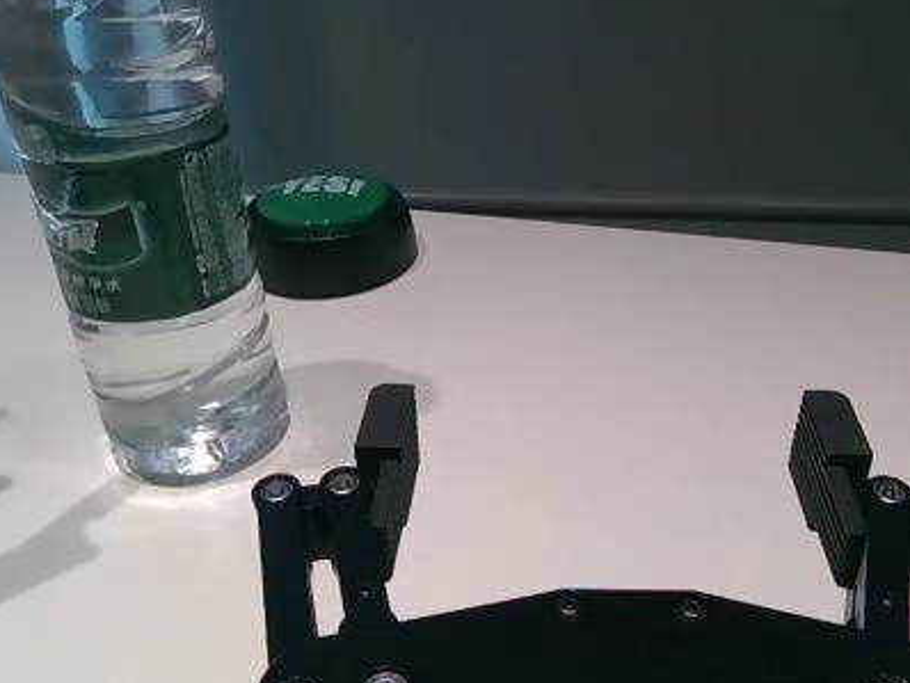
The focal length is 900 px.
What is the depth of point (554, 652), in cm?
10.7
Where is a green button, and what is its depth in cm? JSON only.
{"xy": [316, 206], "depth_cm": 42.9}
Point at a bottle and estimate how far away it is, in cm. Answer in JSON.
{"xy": [97, 35], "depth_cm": 23.6}
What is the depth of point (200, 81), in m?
0.26
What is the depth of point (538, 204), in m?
0.82
